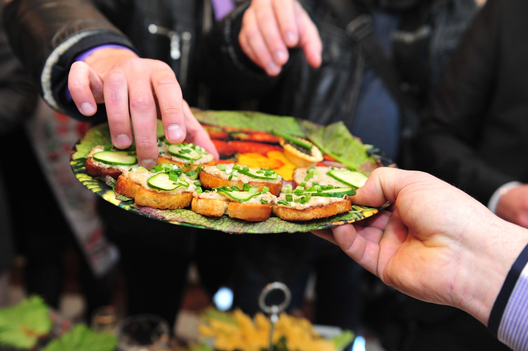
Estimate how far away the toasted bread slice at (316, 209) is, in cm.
47.9
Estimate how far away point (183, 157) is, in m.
0.548
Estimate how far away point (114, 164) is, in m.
0.501
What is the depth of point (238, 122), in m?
0.624
